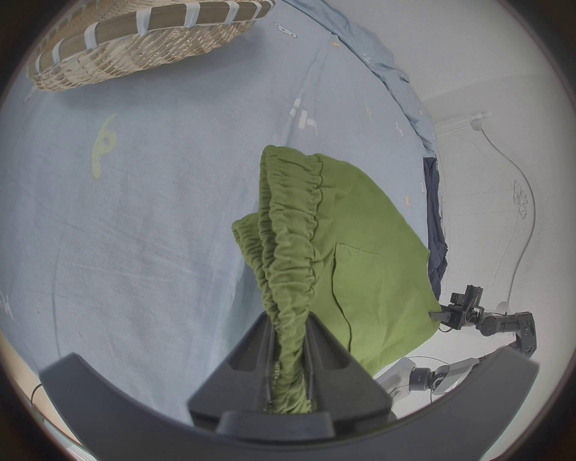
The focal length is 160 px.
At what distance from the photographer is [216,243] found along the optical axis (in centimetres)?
10.8

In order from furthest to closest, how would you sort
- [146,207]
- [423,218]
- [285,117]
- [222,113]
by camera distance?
[423,218]
[285,117]
[222,113]
[146,207]

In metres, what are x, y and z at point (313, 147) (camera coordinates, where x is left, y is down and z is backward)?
(-0.029, -0.095, -0.163)

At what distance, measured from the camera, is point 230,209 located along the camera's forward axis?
11.4 centimetres

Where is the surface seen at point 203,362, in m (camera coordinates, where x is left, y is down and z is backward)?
(0.069, 0.107, -0.093)

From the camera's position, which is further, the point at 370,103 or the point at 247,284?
the point at 370,103

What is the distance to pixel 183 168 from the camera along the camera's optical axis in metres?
0.10

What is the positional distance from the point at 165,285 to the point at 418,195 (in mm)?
599

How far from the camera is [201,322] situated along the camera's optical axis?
0.10 meters

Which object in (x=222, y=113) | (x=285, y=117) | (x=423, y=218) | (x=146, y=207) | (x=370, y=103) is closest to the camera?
(x=146, y=207)

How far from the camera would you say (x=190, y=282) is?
0.318ft

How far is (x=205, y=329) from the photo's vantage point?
0.10 m

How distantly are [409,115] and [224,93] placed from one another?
2.541 ft

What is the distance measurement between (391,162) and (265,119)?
0.965 feet

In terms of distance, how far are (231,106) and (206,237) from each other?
0.12 meters

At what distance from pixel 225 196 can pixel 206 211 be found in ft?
0.06

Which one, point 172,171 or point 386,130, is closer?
point 172,171

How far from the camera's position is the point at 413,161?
405 mm

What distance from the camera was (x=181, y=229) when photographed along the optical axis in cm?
9.6

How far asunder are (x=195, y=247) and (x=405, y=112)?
0.84 m

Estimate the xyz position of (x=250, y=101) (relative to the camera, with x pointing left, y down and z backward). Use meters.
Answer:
(0.036, -0.127, -0.124)

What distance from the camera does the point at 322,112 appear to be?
0.18 metres

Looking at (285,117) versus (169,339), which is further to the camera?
(285,117)
